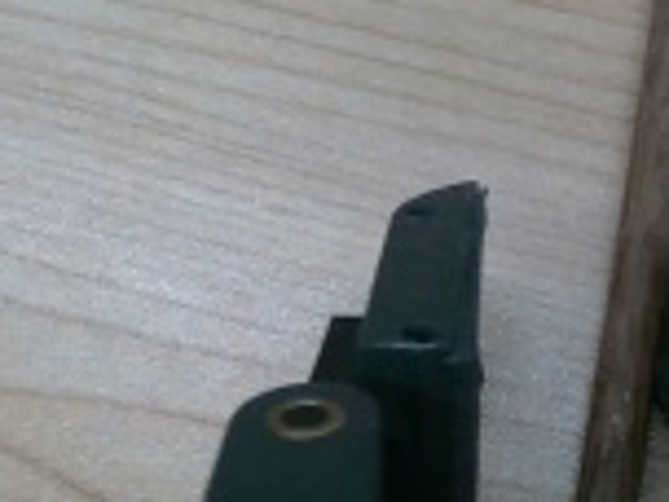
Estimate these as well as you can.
**Where along the depth axis is pixel x=605, y=455, counting from the camera in centimeters? No need to be exact. Tell me briefly.**
Judging by eye, pixel x=605, y=455 is 10 cm from the camera.

**Are the camera and pixel x=543, y=33 more than 27 cm apart?**
nope

**what depth is pixel x=46, y=85 at
In centimeters, please. No need to be exact. Answer in a sentence.**
Relative to the camera, pixel x=46, y=85 sits at a depth of 14 cm.

**Give me the range from the camera to pixel x=85, y=125. In centimeters, please. No need to be exact. Tell me briefly.**
Pixel x=85, y=125 appears at a camera distance of 13 cm.

**Range to pixel x=15, y=68 in centimeters? No need to be exact. Tell me briefly.**
The camera sees pixel x=15, y=68 at a depth of 14 cm.

**What's the range from the camera to pixel x=85, y=173 in centimeters? No need to be exact. Answer in a sentence.**
In this image, the depth of pixel x=85, y=173 is roughly 13 cm.

**Estimate the distance that separates pixel x=613, y=182 and pixel x=15, y=68. In centimeters, please. No need to be exact. Tell me briefly.**
Between pixel x=613, y=182 and pixel x=15, y=68, the distance is 8 cm.

**Camera-to-pixel x=613, y=182 range in centimeters? No need to be exact. Answer in a sentence.**
The estimated depth of pixel x=613, y=182 from the camera is 12 cm.

